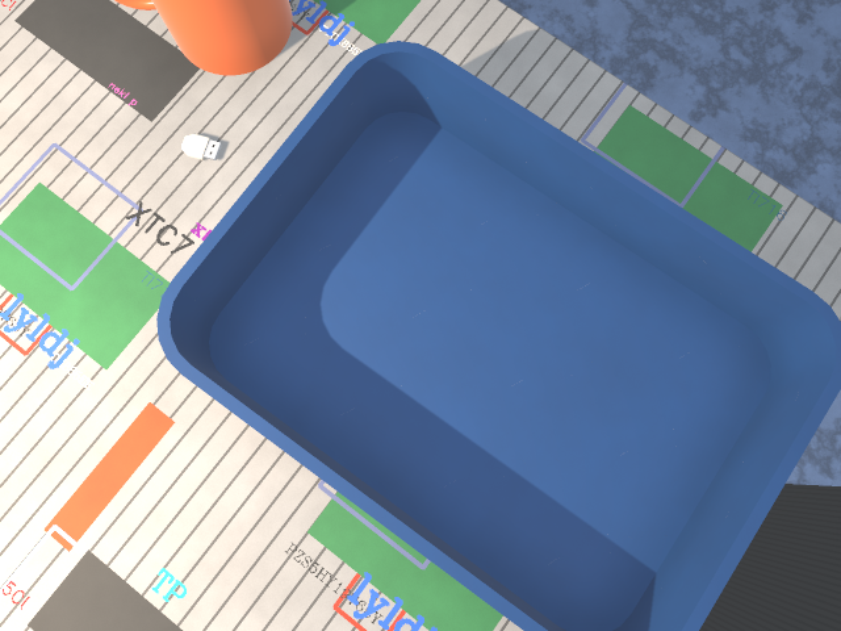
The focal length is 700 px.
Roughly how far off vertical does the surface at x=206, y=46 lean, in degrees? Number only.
0

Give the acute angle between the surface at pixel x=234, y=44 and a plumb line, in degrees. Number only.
0

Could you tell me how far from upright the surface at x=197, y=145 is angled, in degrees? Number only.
89

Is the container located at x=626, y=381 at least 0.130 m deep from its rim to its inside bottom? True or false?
false

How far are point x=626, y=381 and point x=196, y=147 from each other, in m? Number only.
0.359

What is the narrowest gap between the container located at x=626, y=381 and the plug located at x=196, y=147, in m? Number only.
0.071

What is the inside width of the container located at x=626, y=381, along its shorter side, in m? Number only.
0.244

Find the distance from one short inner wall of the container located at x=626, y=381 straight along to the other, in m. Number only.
0.345

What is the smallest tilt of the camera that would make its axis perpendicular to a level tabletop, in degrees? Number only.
12

